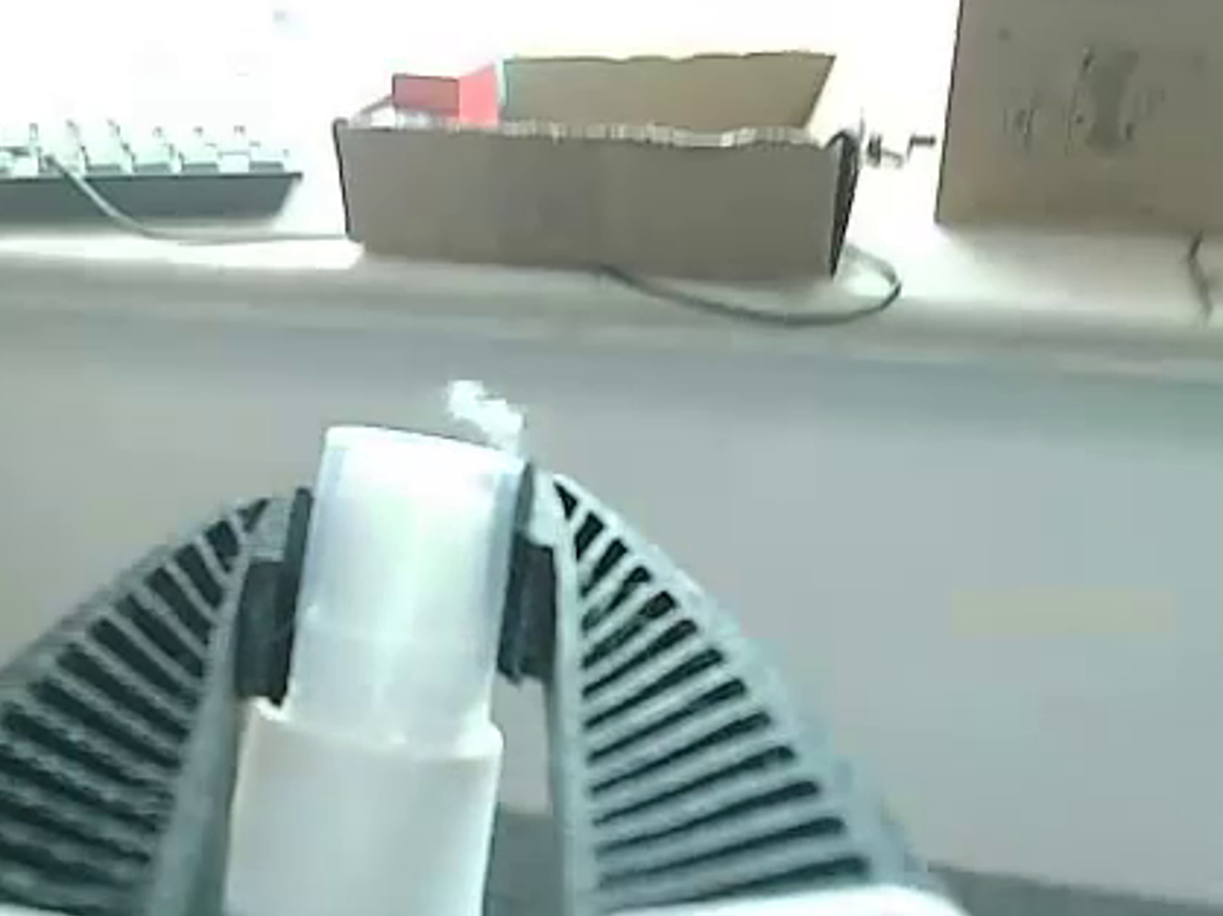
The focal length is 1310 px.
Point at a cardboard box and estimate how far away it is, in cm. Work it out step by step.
Pixel: (668, 168)
Edges: (340, 166), (855, 166)
Size in pixels = 855 - 340 = 515 px
Real size: about 19.0 cm
Distance from the camera = focal length * real size / size in pixels = 1310 * 19.0 / 515 = 48.3 cm
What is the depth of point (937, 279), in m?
0.481
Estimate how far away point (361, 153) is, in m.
0.506
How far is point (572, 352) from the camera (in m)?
0.513
